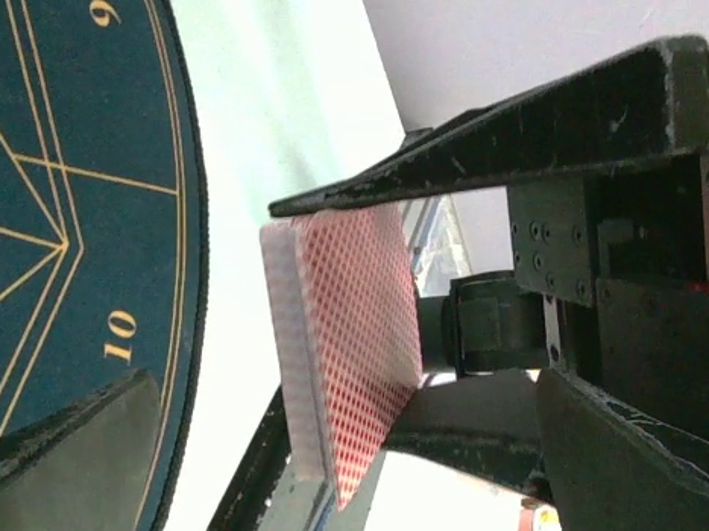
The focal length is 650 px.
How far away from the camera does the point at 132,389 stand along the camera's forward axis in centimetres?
12.8

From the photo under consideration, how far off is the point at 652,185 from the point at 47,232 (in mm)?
219

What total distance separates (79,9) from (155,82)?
0.162ft

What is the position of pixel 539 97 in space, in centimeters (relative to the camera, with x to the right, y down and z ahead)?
(4.1, -3.7, 14.8)

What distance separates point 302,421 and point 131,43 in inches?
9.44

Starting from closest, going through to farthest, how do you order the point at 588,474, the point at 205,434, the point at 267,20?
the point at 588,474
the point at 205,434
the point at 267,20

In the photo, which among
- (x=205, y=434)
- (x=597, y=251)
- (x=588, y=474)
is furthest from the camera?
(x=205, y=434)

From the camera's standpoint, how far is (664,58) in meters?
0.121

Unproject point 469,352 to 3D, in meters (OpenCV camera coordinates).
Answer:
(0.084, 0.065, 0.477)

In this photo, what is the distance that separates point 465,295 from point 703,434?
0.345 meters

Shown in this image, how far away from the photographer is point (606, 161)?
0.136 metres

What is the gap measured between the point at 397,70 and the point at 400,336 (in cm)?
58.5

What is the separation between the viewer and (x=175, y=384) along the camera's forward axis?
0.318 metres

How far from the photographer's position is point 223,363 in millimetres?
360

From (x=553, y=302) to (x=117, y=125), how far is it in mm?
212

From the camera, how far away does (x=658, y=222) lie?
6.53 inches

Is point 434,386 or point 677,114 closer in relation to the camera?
point 677,114

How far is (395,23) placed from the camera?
70.5cm

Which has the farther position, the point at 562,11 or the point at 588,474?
the point at 562,11

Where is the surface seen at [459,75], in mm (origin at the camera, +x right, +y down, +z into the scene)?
(113, -205, 719)

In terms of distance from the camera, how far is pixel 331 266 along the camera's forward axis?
15.6cm

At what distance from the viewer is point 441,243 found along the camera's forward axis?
29.65 inches

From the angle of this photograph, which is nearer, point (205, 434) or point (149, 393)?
point (149, 393)
